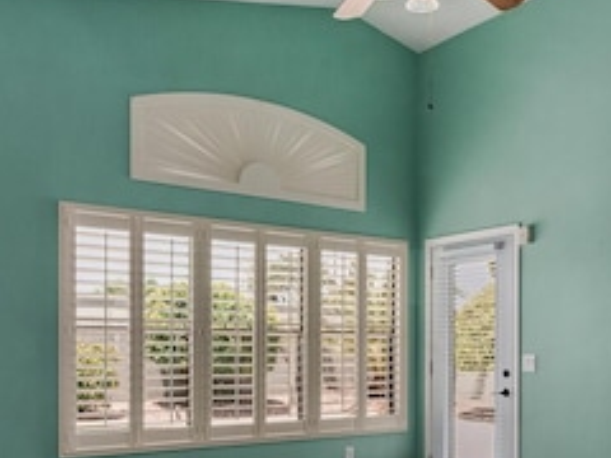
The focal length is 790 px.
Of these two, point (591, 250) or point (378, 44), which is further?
point (378, 44)

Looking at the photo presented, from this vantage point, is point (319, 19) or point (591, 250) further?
point (319, 19)

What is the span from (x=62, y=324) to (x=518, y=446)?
10.4 feet

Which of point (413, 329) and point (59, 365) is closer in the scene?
point (59, 365)

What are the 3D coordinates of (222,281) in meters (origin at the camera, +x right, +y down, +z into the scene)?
(-0.56, 0.38, 5.48)

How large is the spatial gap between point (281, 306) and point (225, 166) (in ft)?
3.44

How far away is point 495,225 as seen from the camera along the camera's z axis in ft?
19.0

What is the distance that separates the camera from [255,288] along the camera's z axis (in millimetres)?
5603

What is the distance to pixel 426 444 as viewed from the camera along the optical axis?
6.16m

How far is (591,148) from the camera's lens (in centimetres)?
514

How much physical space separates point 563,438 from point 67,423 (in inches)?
126

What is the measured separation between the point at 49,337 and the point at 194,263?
106cm

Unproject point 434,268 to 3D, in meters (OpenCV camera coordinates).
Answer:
(1.05, 0.33, 6.32)

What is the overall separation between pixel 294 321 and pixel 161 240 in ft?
3.70

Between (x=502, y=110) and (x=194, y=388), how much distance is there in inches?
117

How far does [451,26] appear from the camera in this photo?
6.25 meters

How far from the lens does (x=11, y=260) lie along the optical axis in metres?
4.82

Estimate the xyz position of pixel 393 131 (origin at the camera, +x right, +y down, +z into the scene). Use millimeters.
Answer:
(721, -757, 6490)

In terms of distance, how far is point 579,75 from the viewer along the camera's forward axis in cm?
529

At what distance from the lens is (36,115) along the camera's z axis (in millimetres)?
5028

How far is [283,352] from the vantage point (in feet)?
18.6
